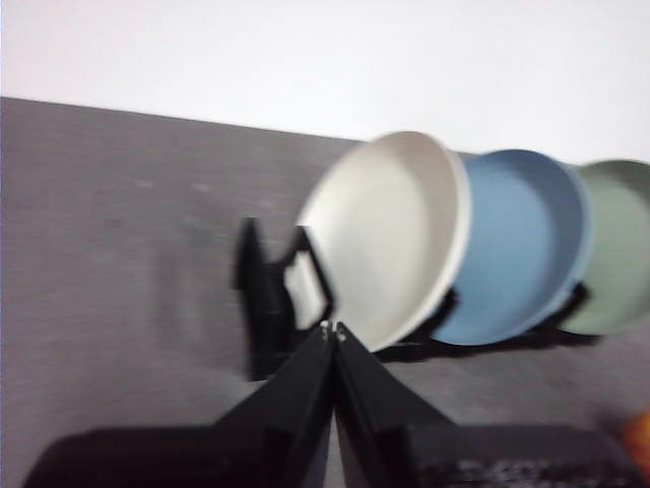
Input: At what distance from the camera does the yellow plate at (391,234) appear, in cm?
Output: 41.2 cm
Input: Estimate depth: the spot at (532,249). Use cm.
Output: 41.7 cm
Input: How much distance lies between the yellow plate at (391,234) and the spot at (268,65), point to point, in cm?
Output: 40.5 cm
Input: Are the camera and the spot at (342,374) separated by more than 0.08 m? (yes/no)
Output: Yes
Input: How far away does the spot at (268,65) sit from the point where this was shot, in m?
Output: 0.687 m
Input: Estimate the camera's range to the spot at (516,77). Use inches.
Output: 31.4 in
